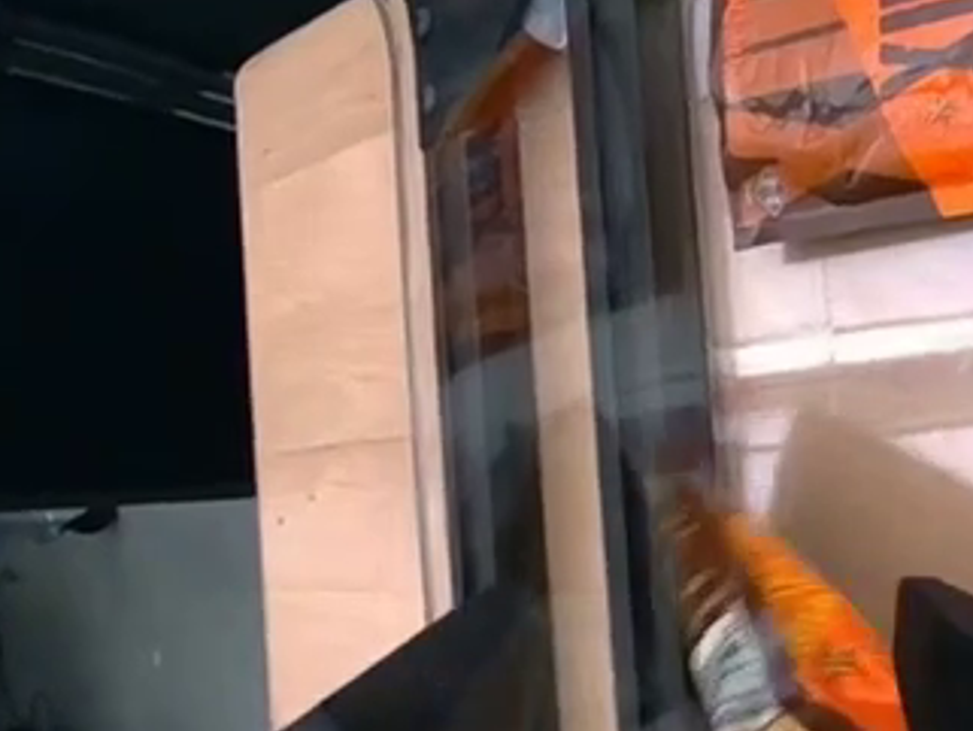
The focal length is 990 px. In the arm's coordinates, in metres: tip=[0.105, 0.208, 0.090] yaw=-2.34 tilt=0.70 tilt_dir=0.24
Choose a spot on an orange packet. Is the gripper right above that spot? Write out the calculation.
Orange packet: at (801, 711)
Going straight down, the gripper lands at: (963, 562)
Gap right in the picture ≈ -0.018 m
Gap up in the picture ≈ -0.024 m
Picture right, in the arm's axes = (cos(yaw), sin(yaw)) = (cos(-2.34), sin(-2.34)) = (-0.696, -0.718)
Picture up, in the arm's axes = (-sin(yaw), cos(yaw)) = (0.718, -0.696)
Move = gap right × picture right + gap up × picture up = -0.018 × (-0.696, -0.718) + (-0.024) × (0.718, -0.696) = (-0.005, 0.030) m
Target = tip + move = (0.105, 0.208) + (-0.005, 0.030) = (0.100, 0.238) m
Distance to move = √((-0.005)² + 0.030²) = 0.030 m
Lined up (within 0.02 m)? 0.030 ≥ 0.02, so no
